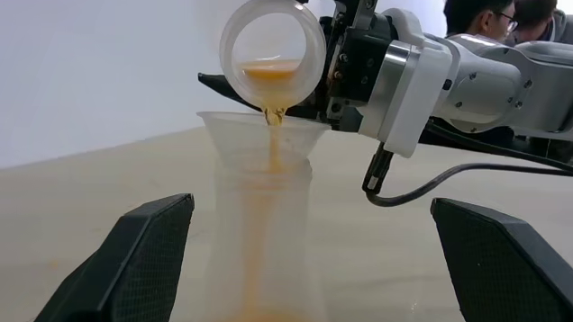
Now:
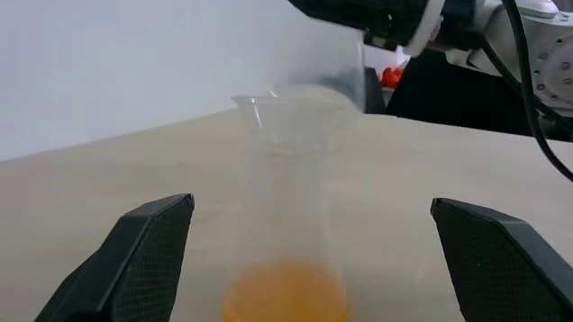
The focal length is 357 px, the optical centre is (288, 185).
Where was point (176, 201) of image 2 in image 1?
on the gripper
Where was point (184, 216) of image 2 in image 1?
on the gripper
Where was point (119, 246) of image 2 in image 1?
on the gripper
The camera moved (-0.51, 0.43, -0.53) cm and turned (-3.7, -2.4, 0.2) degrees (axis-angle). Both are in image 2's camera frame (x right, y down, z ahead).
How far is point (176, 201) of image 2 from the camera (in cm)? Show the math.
Same point in image 1: it moves with the camera, so can't triangulate
Depth ~ 9.0 cm
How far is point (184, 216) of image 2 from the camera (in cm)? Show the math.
Same point in image 1: it moves with the camera, so can't triangulate
Depth ~ 9.4 cm
